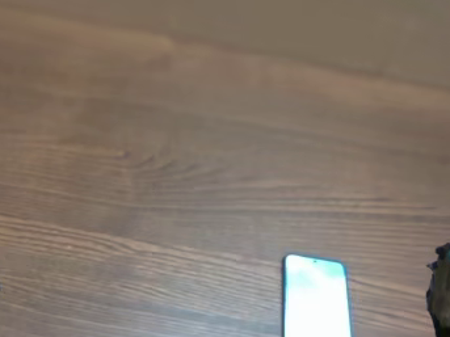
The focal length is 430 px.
Query: What's the z-distance of the phone at pixel (318,320) from the camera (meters)? Leave out the unit.
Result: 0.474
Query: How far should the fingers shift up or down, in the wrist frame, to be in line with the phone at pixel (318,320) (meters)? Leave out the unit. Count down as positive.
Result: 0.331
Query: does the gripper need to shift right to line up with the phone at pixel (318,320)
Write 1 for yes and 0 for no.
Result: 1
